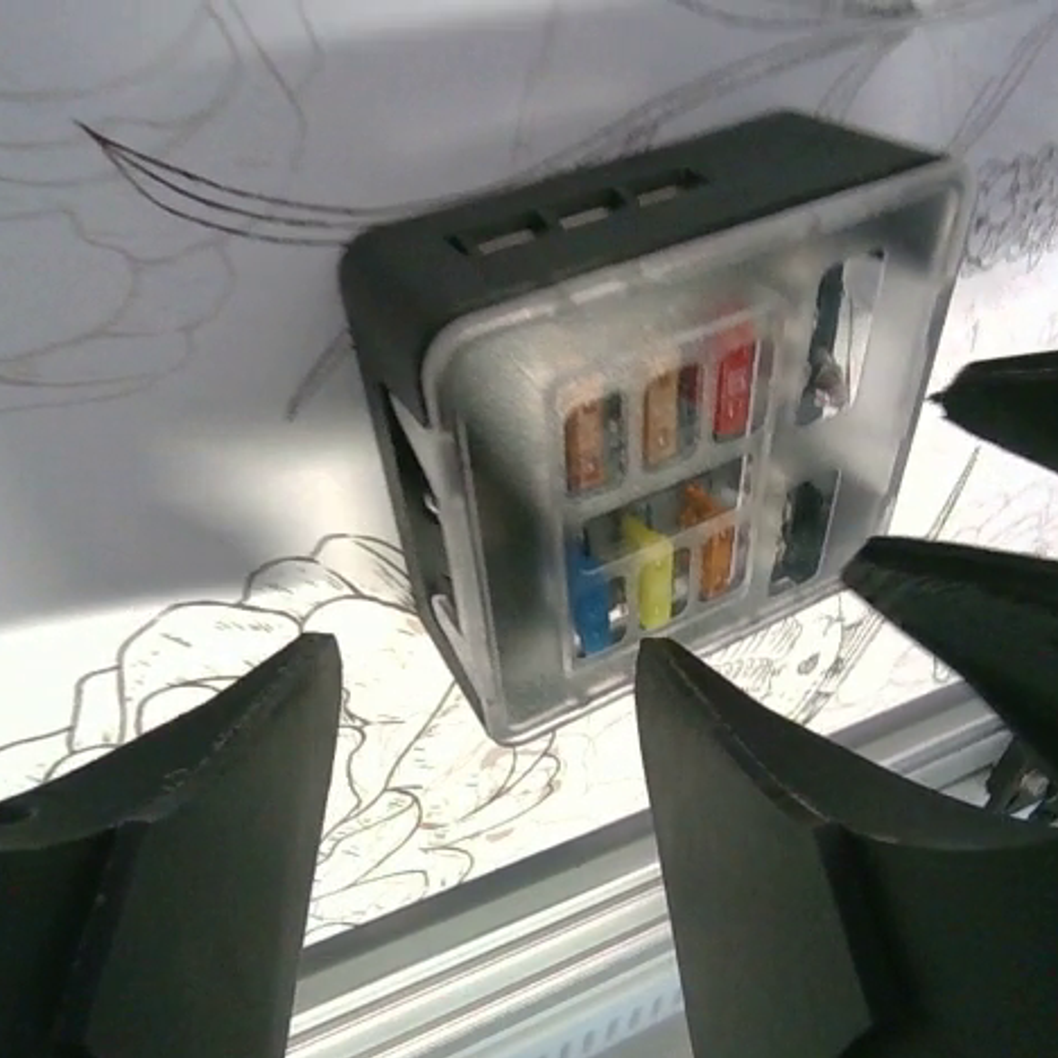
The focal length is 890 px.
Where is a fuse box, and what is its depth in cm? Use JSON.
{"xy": [643, 367], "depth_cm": 12.3}
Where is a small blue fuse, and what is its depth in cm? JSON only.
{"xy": [582, 570], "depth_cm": 14.0}
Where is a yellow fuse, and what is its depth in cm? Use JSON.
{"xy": [654, 582], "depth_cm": 15.0}
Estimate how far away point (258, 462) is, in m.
0.143
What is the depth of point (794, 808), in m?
0.075
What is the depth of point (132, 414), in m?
0.130
